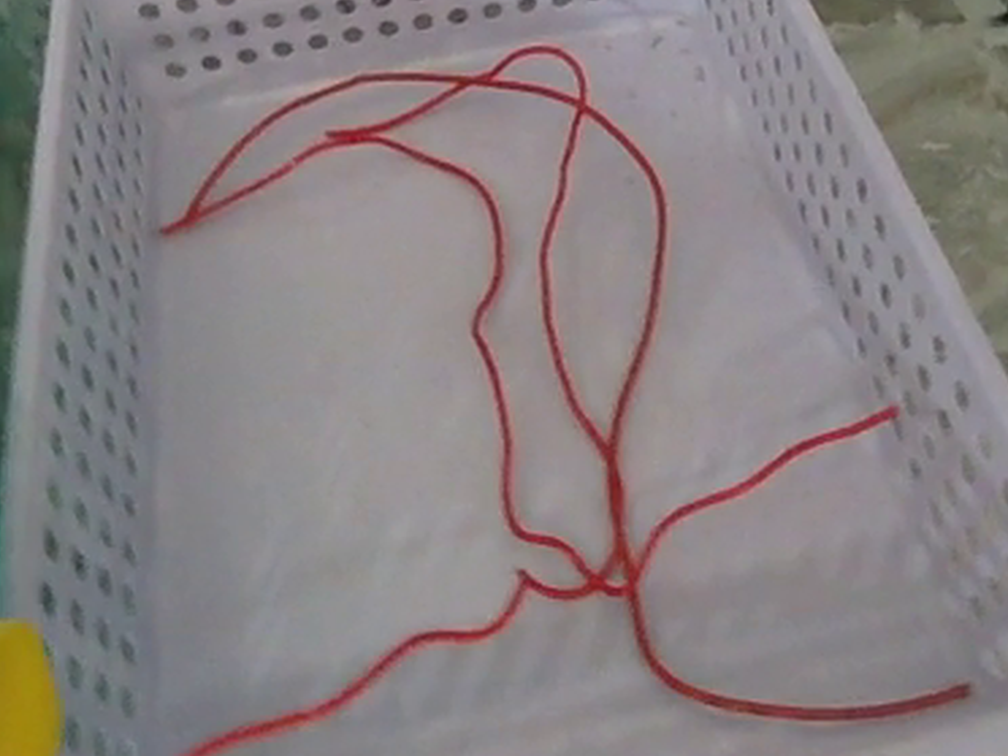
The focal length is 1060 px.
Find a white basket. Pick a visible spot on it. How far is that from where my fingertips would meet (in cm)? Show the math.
Where the fingertips would meet: pixel (579, 667), depth: about 9.3 cm
White basket: pixel (253, 483), depth: about 34.8 cm
Ahead = object depth - fingertip depth = 34.8 - 9.3 = 25.5 cm
Right of the fingertips: about -10.4 cm
Down from the fingertips: about 3.6 cm
Straight-line distance = sqrt(ahead^2 + right^2 + down^2) = sqrt(25.5^2 + (-10.4)^2 + 3.6^2) = 27.8 cm
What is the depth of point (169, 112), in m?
0.442
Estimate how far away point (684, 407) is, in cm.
35.8
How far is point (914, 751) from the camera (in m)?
0.220
